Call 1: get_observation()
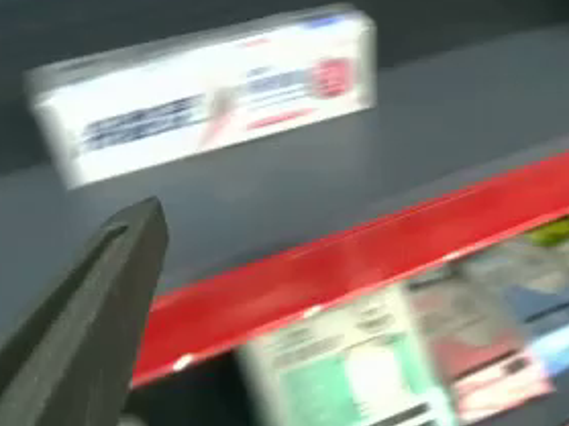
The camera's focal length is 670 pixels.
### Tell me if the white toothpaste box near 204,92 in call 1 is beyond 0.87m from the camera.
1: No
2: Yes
1

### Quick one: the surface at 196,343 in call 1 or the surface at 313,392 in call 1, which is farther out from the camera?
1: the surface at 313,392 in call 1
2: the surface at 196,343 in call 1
1

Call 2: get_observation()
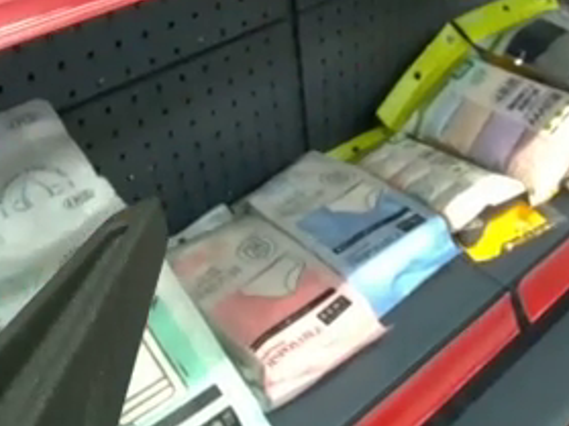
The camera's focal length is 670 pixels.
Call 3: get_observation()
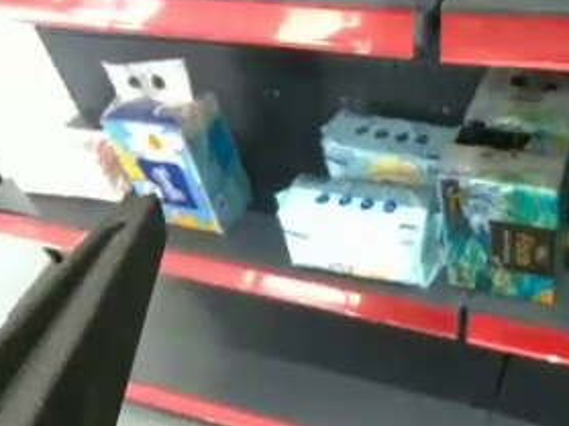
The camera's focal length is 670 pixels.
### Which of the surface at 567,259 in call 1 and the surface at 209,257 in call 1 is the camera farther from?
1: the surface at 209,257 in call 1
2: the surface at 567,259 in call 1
2

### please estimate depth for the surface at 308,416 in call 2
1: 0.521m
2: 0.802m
1

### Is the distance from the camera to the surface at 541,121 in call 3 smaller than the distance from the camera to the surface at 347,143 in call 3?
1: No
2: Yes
2

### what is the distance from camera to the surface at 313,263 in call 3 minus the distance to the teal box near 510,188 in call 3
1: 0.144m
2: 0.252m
2

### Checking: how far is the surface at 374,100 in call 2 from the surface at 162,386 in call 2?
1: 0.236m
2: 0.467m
2

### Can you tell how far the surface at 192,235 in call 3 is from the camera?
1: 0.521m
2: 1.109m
2

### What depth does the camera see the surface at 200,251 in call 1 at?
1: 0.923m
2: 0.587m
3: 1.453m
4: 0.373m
4

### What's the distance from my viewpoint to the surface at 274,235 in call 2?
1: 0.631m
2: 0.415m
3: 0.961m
1

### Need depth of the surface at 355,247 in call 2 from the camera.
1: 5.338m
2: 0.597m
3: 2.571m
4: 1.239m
2

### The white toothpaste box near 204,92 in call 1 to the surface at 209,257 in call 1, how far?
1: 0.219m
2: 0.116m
2

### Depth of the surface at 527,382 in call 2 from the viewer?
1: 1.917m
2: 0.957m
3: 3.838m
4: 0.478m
2

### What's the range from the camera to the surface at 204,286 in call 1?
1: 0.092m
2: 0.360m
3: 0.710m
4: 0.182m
2

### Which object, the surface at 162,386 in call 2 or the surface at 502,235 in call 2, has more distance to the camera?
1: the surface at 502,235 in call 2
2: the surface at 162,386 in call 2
1

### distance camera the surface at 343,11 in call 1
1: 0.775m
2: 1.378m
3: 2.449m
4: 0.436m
4

